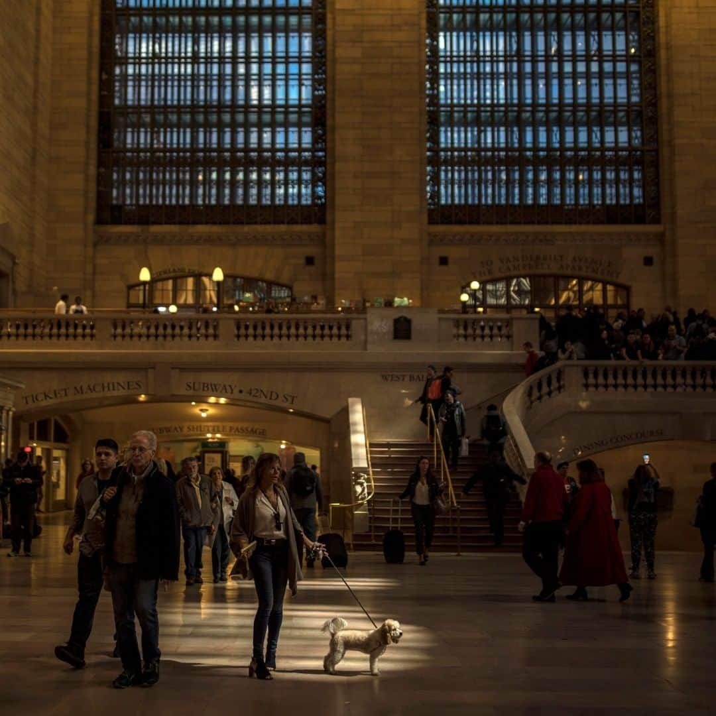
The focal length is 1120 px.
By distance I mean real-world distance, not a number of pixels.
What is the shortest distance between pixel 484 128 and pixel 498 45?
8.08 feet

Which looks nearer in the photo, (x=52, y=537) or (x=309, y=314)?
(x=52, y=537)

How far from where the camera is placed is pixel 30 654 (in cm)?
785

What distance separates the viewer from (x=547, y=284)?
3098cm

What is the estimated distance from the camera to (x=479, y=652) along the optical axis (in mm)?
8047

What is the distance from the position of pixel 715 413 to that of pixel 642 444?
6.43 ft

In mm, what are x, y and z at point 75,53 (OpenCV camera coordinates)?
(-7853, -8460, 31203)

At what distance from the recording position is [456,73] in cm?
3167

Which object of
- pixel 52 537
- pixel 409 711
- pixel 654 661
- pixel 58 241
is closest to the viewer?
pixel 409 711

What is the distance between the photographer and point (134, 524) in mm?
6793

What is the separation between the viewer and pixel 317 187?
31.3 metres

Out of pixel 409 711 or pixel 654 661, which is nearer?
pixel 409 711

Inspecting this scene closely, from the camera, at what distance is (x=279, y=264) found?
30797 mm

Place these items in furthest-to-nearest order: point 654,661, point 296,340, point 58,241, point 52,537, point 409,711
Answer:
point 58,241, point 296,340, point 52,537, point 654,661, point 409,711

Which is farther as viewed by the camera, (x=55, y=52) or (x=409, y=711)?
(x=55, y=52)

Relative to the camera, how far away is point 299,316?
77.9 ft

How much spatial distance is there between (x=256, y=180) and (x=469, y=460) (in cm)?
1363

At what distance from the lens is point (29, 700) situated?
6398 millimetres

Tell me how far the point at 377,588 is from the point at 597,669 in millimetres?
4912

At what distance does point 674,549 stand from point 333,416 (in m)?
7.46

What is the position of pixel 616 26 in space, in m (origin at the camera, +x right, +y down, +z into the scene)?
(7.31, -9.37, 31.73)

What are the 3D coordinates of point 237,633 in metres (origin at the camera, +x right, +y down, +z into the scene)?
(-0.96, 2.19, 8.92)

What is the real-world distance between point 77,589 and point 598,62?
80.0ft
